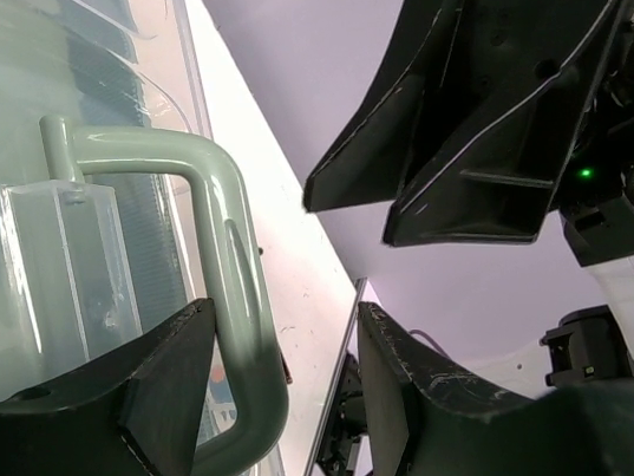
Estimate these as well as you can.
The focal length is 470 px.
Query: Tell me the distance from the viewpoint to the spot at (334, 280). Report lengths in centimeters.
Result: 79.3 centimeters.
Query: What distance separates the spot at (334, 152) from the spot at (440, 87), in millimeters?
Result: 71 millimeters.
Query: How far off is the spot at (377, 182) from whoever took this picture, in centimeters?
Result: 19.6 centimeters.
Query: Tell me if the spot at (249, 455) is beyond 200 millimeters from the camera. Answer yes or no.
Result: No.
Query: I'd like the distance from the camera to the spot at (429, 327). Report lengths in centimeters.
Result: 96.3 centimeters.
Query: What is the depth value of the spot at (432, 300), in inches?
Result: 36.2 inches.
